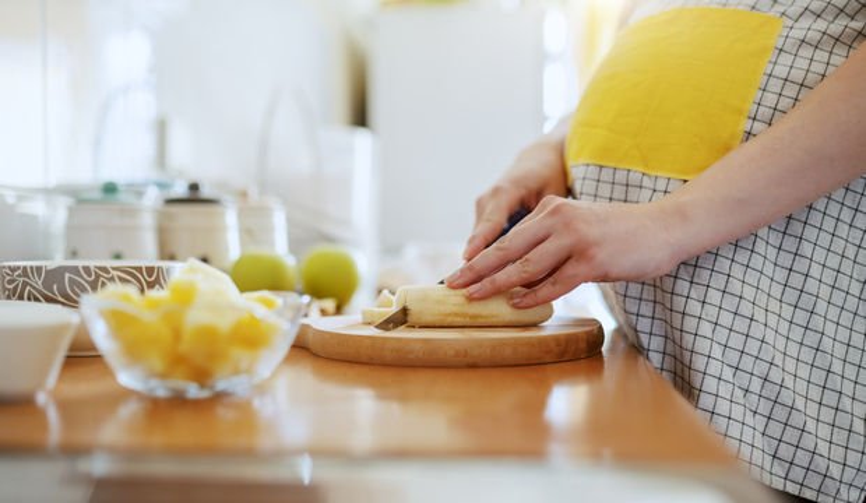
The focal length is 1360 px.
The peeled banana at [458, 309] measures 2.9 cm across.
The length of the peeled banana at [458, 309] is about 15.3 cm.
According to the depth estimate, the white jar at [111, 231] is 147.4 cm from the camera.
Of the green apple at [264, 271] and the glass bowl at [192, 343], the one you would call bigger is the glass bowl.
